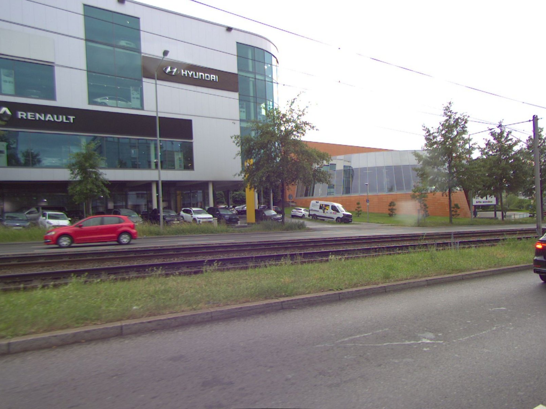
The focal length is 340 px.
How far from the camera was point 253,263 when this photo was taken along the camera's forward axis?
26.8 feet

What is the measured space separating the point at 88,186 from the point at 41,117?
12.3 m

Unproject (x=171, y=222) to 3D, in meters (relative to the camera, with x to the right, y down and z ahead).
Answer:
(-7.16, 1.22, 23.80)

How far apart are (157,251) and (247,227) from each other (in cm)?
1578

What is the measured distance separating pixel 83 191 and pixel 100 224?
783 cm

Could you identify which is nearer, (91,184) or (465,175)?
(91,184)

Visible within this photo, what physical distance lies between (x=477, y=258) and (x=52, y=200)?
40534 mm

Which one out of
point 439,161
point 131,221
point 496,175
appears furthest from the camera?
point 496,175

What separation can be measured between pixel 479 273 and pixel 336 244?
6.50 m

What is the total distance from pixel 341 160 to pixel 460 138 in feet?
80.7

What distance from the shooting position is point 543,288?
6.34m

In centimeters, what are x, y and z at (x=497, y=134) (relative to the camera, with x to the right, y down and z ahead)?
(3075, -922, 4604)

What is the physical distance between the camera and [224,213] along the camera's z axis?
32.4 meters

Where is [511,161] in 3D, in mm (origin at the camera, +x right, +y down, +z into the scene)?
(32050, -5510, 45141)

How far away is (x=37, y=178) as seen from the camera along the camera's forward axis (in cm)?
3490

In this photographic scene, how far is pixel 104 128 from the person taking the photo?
30.9 meters

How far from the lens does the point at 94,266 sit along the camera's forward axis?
811 cm

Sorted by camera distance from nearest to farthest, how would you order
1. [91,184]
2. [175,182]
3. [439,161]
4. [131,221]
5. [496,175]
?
1. [131,221]
2. [91,184]
3. [439,161]
4. [175,182]
5. [496,175]

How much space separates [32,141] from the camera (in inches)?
1111

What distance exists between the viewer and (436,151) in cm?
4102

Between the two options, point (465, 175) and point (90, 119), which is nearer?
point (90, 119)

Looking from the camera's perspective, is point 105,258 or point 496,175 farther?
point 496,175

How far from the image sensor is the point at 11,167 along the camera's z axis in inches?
1077
